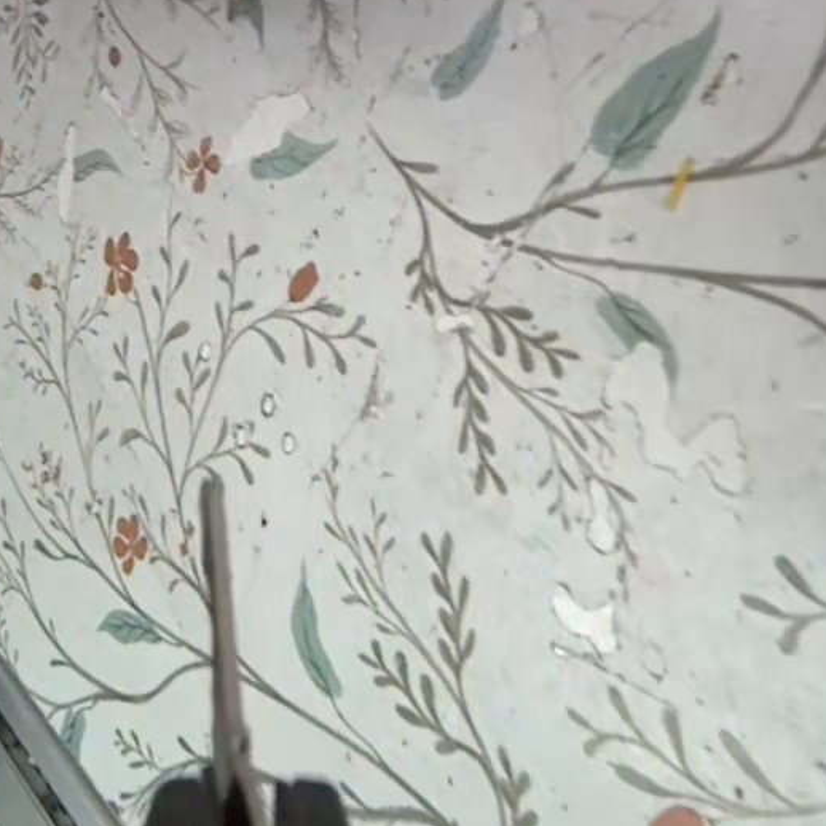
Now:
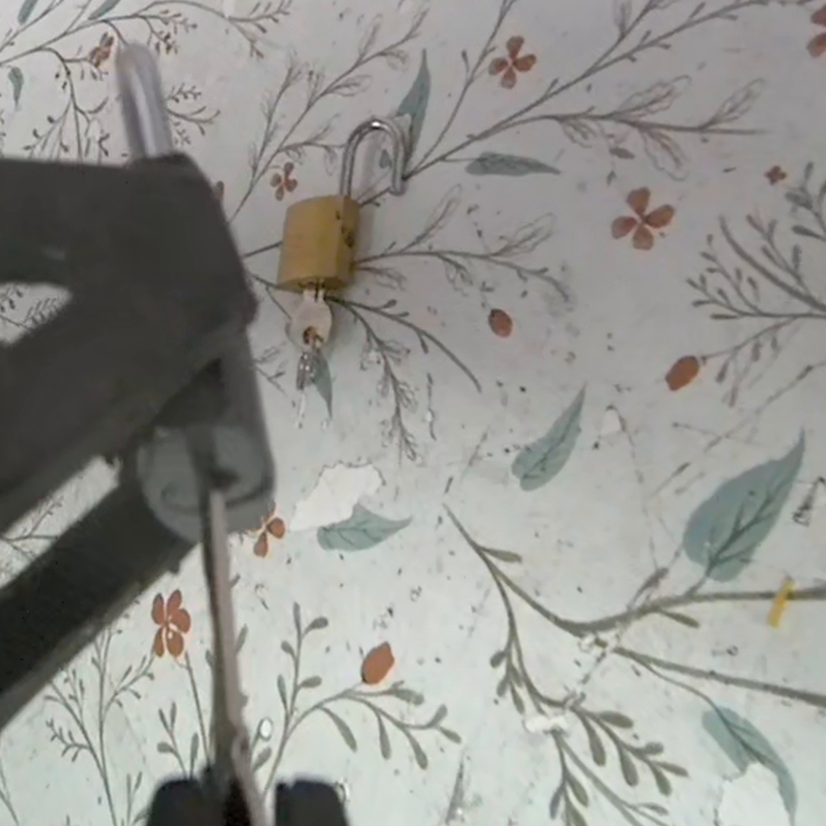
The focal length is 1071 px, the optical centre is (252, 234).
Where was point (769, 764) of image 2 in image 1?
[656, 341]
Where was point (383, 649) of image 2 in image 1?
[308, 269]
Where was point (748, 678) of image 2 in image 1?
[643, 262]
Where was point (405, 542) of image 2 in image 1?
[330, 165]
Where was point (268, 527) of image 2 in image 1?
[205, 164]
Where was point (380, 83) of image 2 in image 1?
out of view
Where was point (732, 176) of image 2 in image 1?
out of view
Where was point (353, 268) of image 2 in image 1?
out of view
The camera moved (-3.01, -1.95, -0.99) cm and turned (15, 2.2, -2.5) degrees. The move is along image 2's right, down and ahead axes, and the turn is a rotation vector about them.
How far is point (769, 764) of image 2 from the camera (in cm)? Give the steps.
In image 1: (656, 341)
Lens distortion: small, but non-square pixels can throw off triangulation
Depth ≈ 19.5 cm
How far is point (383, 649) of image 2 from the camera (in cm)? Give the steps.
In image 1: (308, 269)
Lens distortion: small, but non-square pixels can throw off triangulation
Depth ≈ 26.4 cm
